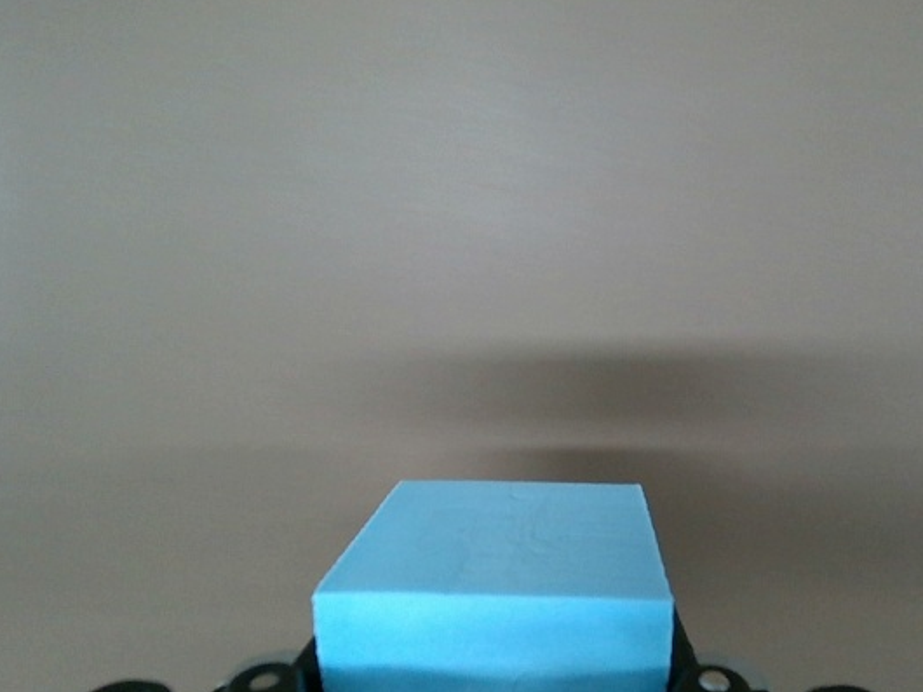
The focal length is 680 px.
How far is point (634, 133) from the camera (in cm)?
26.1
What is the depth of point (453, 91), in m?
0.26
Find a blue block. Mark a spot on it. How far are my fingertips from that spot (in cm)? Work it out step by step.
Where the fingertips would meet: pixel (509, 613), depth: about 16.4 cm
Blue block: pixel (495, 619), depth: about 12.0 cm
Forward = object depth - fingertip depth = 12.0 - 16.4 = -4.4 cm
Right of the fingertips: about 0.0 cm
Down from the fingertips: about -1.6 cm
Total distance = sqrt(forward^2 + right^2 + down^2) = sqrt((-4.4)^2 + 0.0^2 + (-1.6)^2) = 4.7 cm
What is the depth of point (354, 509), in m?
0.29
